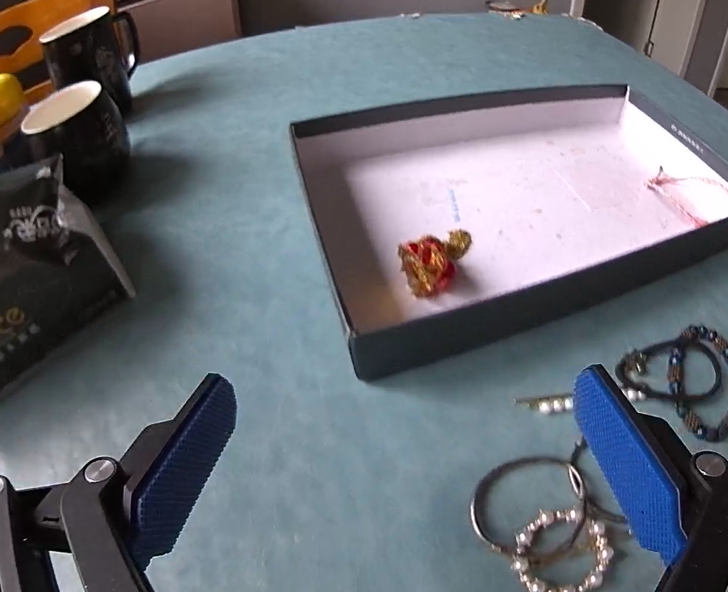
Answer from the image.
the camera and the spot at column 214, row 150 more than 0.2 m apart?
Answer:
yes
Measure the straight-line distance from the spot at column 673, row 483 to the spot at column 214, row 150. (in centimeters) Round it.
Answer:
35 cm
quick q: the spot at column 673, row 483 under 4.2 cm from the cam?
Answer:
no
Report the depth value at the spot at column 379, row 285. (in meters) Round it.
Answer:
0.23 m
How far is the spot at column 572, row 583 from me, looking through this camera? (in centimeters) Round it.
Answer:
13 cm
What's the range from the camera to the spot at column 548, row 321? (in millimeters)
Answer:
208 mm
